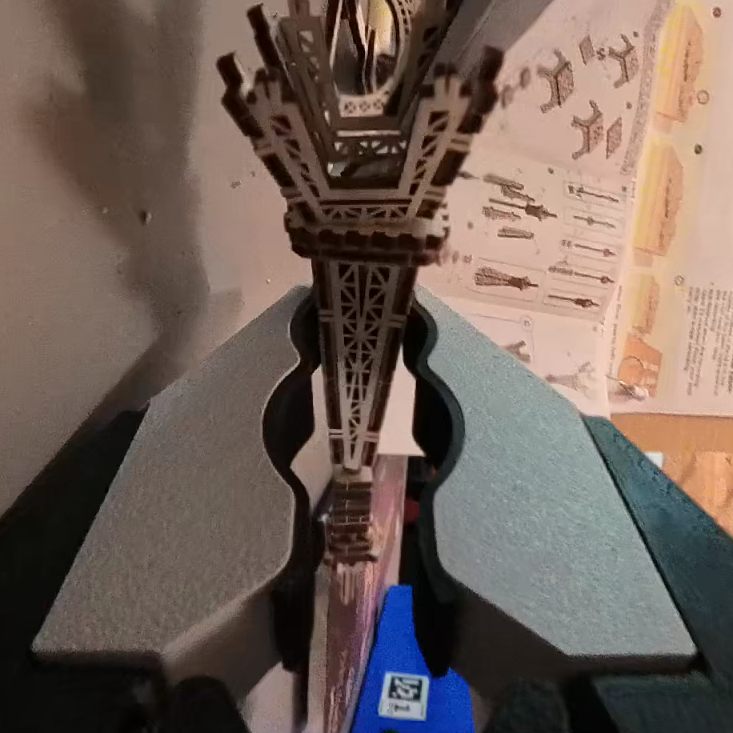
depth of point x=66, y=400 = 9.0 centimetres.
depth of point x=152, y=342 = 11.2 centimetres.
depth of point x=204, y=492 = 8.1 centimetres.
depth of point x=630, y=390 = 43.8 centimetres.
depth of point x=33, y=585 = 7.0 centimetres.
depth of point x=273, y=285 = 17.4 centimetres.
